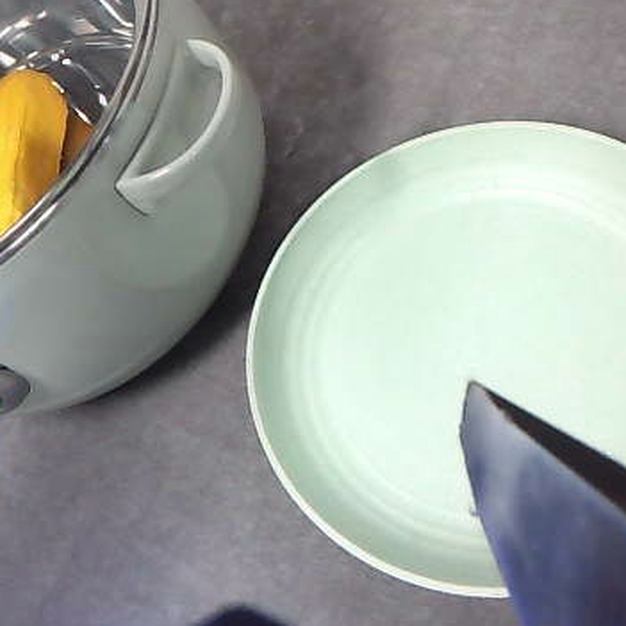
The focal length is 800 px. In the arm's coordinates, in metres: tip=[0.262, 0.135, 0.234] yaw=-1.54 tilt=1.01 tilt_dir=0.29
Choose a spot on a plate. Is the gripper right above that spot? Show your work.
Plate: at (532, 259)
Where the gripper would land: (446, 624)
Error right in the picture ~ 0.061 m
Error up in the picture ~ 0.139 m
Picture right, in the arm's axes = (cos(yaw), sin(yaw)) = (cos(-1.54), sin(-1.54)) = (0.031, -1.000)
Picture up, in the arm's axes = (-sin(yaw), cos(yaw)) = (1.000, 0.031)
Move = error right * picture right + error up * picture up = 0.061 * (0.031, -1.000) + 0.139 * (1.000, 0.031) = (0.141, -0.057) m
Target = tip + move = (0.262, 0.135) + (0.141, -0.057) = (0.403, 0.078) m
Distance to move = sqrt(0.141**2 + (-0.057)**2) = 0.152 m
Lined up (within 0.02 m)? 0.152 >= 0.02, so no
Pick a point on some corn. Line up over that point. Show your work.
Corn: at (25, 107)
Where the gripper would land: (446, 624)
Error right in the picture ~ -0.162 m
Error up in the picture ~ 0.237 m
Picture right, in the arm's axes = (cos(yaw), sin(yaw)) = (cos(-1.54), sin(-1.54)) = (0.031, -1.000)
Picture up, in the arm's axes = (-sin(yaw), cos(yaw)) = (1.000, 0.031)
Move = error right * picture right + error up * picture up = -0.162 * (0.031, -1.000) + 0.237 * (1.000, 0.031) = (0.232, 0.169) m
Target = tip + move = (0.262, 0.135) + (0.232, 0.169) = (0.494, 0.304) m
Distance to move = sqrt(0.232**2 + 0.169**2) = 0.287 m
Lined up to begin with (within 0.02 m)? 0.287 >= 0.02, so no
